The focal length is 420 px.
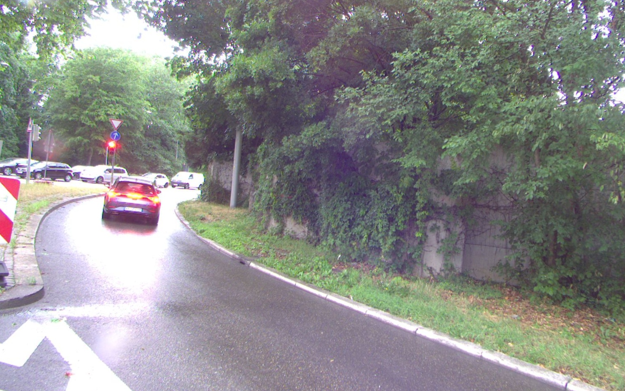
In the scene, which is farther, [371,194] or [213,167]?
[213,167]

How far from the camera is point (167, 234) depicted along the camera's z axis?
44.1 ft

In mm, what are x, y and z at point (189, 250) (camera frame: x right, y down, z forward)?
(-3154, 1367, 11113)

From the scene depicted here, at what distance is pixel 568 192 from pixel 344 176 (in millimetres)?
5045

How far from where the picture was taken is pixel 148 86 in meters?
71.3

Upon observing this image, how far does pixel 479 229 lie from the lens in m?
9.83

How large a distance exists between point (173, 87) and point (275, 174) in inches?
2260

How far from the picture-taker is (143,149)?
6635cm

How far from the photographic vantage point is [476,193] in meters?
8.49

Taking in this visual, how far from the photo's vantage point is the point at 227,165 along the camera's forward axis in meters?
25.6

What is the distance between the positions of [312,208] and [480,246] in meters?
5.42

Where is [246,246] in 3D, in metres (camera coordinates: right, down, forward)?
(-1.84, 1.40, 12.00)

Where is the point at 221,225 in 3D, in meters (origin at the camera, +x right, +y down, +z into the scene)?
(-3.29, 1.08, 15.66)

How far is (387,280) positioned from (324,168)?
2.95m

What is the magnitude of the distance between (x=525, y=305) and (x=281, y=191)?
8673mm

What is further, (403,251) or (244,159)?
(244,159)

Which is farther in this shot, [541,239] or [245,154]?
[245,154]

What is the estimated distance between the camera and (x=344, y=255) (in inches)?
392

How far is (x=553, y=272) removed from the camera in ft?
23.6

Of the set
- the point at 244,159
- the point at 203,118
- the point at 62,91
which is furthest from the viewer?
the point at 62,91

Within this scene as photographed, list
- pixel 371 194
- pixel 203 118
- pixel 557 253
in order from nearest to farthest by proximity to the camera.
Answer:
pixel 557 253 → pixel 371 194 → pixel 203 118

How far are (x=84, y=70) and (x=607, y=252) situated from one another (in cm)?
6263

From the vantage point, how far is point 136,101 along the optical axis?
192 feet
